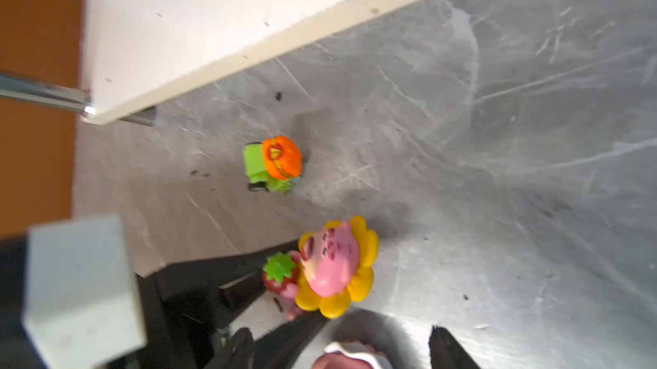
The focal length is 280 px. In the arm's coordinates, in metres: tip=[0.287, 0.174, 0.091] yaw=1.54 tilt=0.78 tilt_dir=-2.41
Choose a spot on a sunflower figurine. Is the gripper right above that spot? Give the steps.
Sunflower figurine: at (338, 250)
Where the gripper would land: (418, 283)
Error right in the picture ≈ -0.028 m
Error up in the picture ≈ 0.021 m
Picture right, in the arm's axes = (cos(yaw), sin(yaw)) = (cos(1.54), sin(1.54)) = (0.031, 1.000)
Picture up, in the arm's axes = (-sin(yaw), cos(yaw)) = (-1.000, 0.031)
Move = error right × picture right + error up × picture up = -0.028 × (0.031, 1.000) + 0.021 × (-1.000, 0.031) = (-0.022, -0.027) m
Goal = tip + move = (0.287, 0.174) + (-0.022, -0.027) = (0.265, 0.147) m
Distance to move = √((-0.022)² + (-0.027)²) = 0.035 m
Lined up (within 0.02 m)? 0.035 ≥ 0.02, so no
